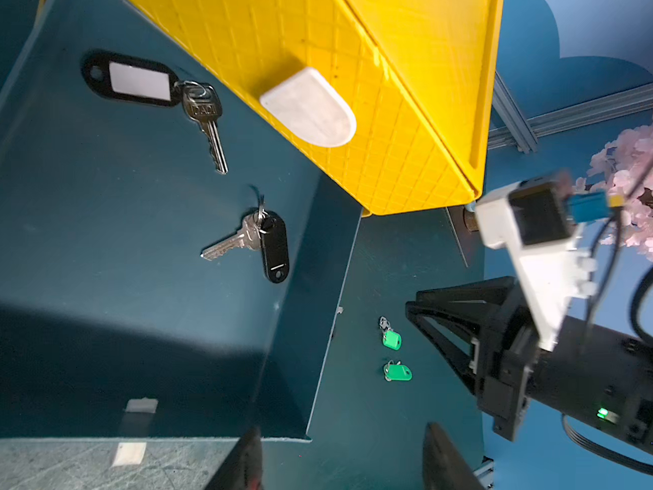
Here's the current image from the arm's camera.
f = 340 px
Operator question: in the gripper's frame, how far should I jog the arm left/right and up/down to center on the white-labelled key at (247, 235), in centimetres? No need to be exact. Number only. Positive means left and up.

(+7, -3)

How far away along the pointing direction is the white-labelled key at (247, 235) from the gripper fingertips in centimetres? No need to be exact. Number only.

17

